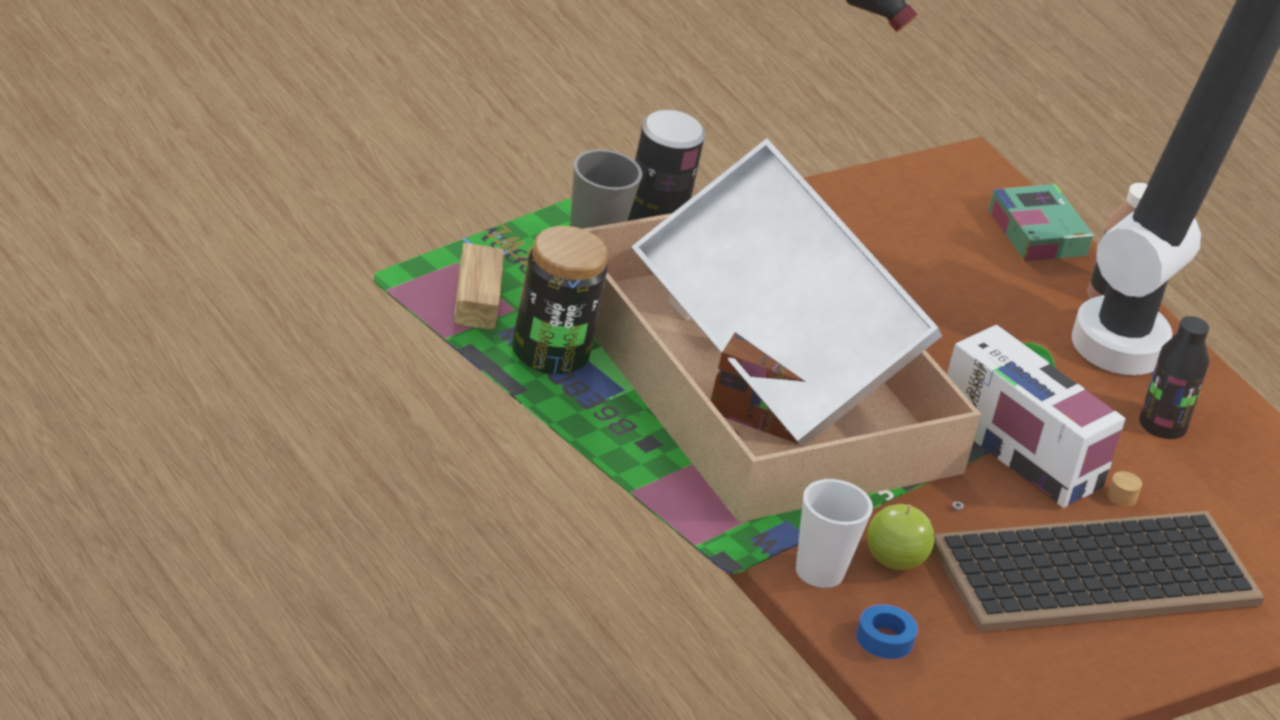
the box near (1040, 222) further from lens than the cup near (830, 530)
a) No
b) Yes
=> b
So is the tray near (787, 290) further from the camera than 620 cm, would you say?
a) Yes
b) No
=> b
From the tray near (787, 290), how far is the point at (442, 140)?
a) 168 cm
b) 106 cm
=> a
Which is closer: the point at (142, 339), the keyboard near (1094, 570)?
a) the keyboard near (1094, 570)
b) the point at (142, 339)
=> a
